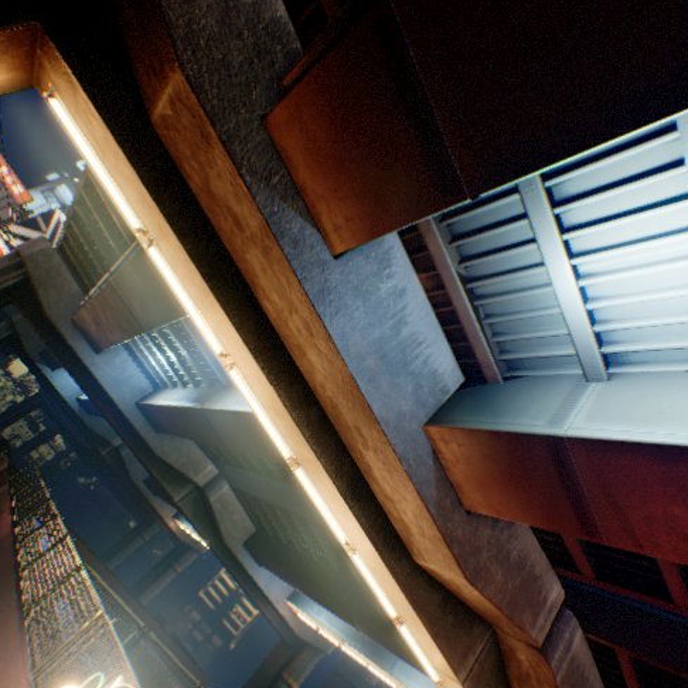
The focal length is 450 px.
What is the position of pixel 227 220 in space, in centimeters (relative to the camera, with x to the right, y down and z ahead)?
(-178, -186, 710)

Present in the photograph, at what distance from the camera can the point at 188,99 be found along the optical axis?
614cm

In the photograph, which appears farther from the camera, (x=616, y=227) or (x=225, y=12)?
(x=225, y=12)

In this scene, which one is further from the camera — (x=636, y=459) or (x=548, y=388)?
(x=548, y=388)

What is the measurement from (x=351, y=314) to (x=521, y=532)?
6303 mm

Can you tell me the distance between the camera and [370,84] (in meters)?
5.22

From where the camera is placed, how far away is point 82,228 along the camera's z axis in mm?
20096

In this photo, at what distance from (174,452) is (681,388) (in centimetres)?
2590

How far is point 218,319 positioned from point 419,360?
3.56m

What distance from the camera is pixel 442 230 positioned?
292 inches

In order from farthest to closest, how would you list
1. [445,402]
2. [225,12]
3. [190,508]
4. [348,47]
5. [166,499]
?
[166,499] > [190,508] > [445,402] > [225,12] > [348,47]

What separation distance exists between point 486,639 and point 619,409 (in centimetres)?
807

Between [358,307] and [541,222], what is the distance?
2.85m

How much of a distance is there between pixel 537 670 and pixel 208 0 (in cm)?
1428

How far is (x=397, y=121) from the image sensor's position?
206 inches

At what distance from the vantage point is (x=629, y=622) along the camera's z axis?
1048cm

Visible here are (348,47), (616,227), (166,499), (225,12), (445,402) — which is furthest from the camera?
(166,499)

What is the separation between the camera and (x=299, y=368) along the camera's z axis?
26.8ft

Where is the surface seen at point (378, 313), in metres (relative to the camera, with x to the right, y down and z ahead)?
(0.57, -0.48, 7.55)

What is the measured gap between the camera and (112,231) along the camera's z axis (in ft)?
57.5

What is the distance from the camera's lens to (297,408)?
26.6ft

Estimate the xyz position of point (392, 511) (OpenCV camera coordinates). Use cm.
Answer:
(98, 339, 886)

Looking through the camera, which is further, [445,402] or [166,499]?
[166,499]
